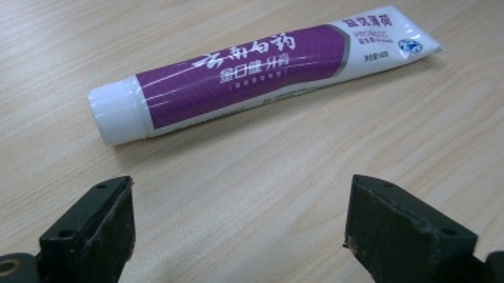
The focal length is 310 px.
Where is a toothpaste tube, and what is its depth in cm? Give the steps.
Pixel: (269, 69)
Edge pixels: (255, 40), (272, 100)
Span in the image = √((272 - 255)² + (100 - 40)²) = 62 px
Real span ≈ 3.1 cm
Depth = focal length · real span / span in the image = 310 · 3.1 / 62 = 15.5 cm
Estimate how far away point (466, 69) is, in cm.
18.4
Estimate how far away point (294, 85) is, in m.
0.16
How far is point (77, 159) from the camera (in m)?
0.15
